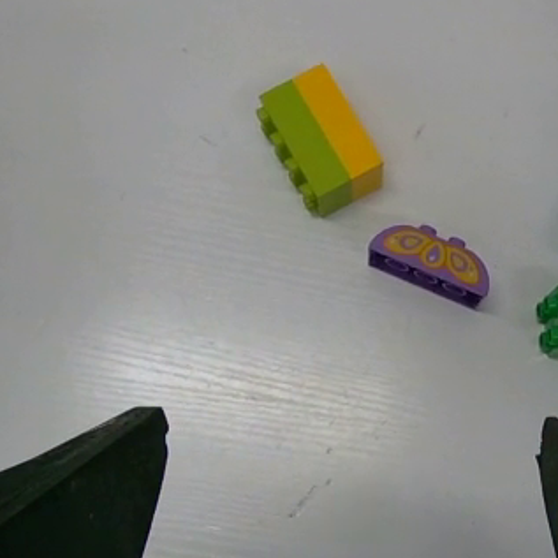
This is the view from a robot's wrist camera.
If the photo were rotated 180 degrees, which side of the purple lego near [414, 254] would the lime-green brick near [303, 152] be on, right or left?

Right.

If the robot collected items in top-down order as shown in the photo, which of the purple lego near [414, 254] or the lime-green brick near [303, 152] would be collected earlier?

The lime-green brick.

With the origin at the lime-green brick near [303, 152] and x increasing to the left in the image, is the purple lego near [414, 254]'s x coordinate negative or positive?

Negative.

